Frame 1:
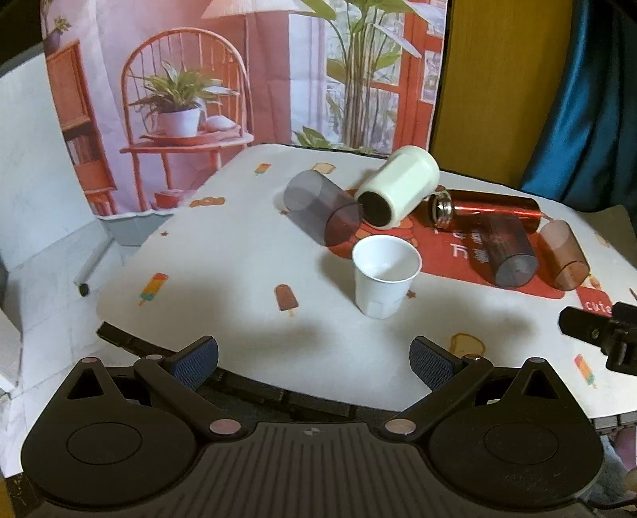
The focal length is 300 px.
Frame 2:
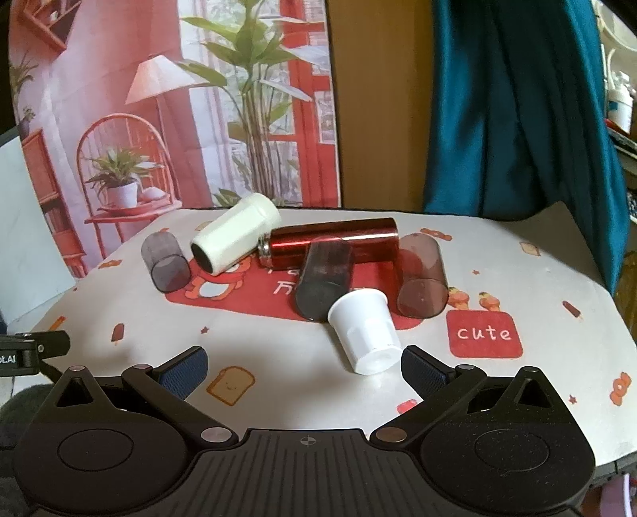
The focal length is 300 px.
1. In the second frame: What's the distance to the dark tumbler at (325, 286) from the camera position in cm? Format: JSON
{"answer_cm": 32.4}
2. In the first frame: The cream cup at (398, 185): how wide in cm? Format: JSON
{"answer_cm": 7.6}
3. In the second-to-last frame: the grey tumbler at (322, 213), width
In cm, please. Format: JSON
{"answer_cm": 7.6}
